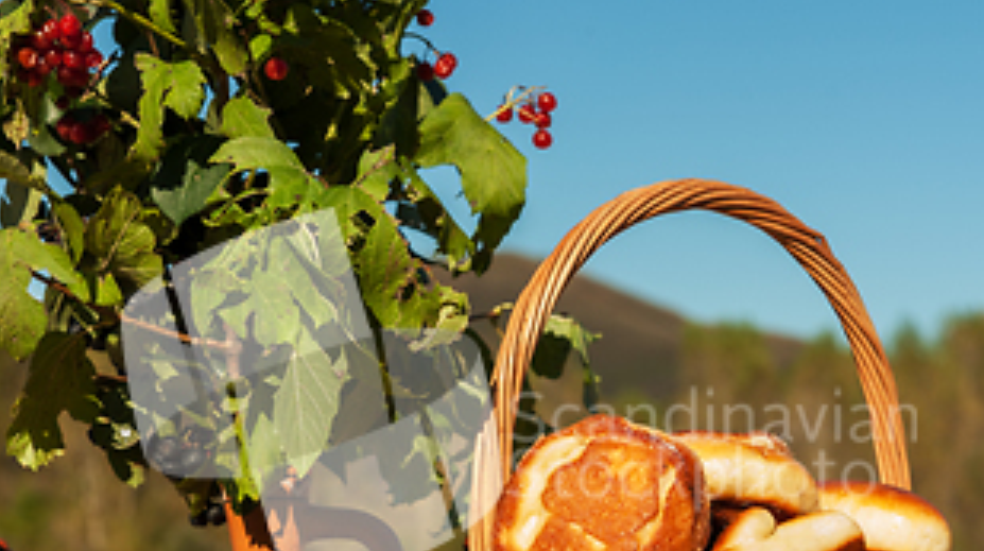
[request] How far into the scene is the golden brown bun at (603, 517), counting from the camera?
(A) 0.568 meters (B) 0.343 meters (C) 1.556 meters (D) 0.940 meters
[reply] D
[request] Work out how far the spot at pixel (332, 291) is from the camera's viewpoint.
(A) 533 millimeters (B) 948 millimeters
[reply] B
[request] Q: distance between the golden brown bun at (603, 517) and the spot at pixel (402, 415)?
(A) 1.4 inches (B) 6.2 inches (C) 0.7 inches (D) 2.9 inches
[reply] B
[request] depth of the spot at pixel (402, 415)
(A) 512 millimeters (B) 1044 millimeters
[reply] B
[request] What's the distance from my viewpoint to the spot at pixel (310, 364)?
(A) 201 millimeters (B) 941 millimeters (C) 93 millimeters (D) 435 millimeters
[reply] B
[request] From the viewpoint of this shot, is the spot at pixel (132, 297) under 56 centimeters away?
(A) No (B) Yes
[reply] A
